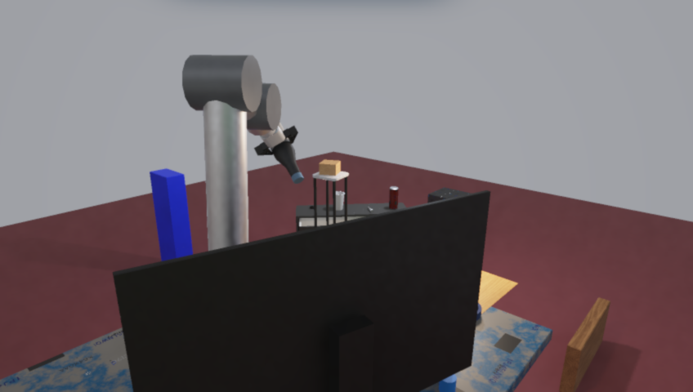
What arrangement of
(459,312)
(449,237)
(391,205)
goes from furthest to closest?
(391,205)
(459,312)
(449,237)

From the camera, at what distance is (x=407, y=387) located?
711 mm

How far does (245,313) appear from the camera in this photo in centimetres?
51.4

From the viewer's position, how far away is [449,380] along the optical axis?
84.7 cm

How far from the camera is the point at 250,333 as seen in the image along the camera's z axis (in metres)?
0.53

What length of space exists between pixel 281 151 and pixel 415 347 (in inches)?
27.49

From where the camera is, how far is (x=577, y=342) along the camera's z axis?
2093 mm

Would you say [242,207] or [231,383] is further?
[242,207]

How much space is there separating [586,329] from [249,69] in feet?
6.97

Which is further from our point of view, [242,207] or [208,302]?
[242,207]

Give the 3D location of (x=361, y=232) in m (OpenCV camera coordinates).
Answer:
(0.020, 0.047, 0.575)

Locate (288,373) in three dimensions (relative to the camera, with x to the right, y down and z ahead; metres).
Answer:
(-0.074, 0.230, 0.573)

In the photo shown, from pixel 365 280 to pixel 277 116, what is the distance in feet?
1.92

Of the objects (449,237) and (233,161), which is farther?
(233,161)

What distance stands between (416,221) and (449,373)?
313 mm

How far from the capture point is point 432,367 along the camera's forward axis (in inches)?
28.82

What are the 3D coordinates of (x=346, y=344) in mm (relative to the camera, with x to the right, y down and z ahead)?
(1, 193, 577)

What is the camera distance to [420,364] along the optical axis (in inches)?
28.07

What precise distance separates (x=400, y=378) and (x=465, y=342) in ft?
0.47

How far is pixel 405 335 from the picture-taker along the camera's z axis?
2.214 feet

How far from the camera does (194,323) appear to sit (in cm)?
48.4

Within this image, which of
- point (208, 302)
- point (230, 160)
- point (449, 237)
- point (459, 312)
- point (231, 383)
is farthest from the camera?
point (230, 160)

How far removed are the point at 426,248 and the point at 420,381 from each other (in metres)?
0.24
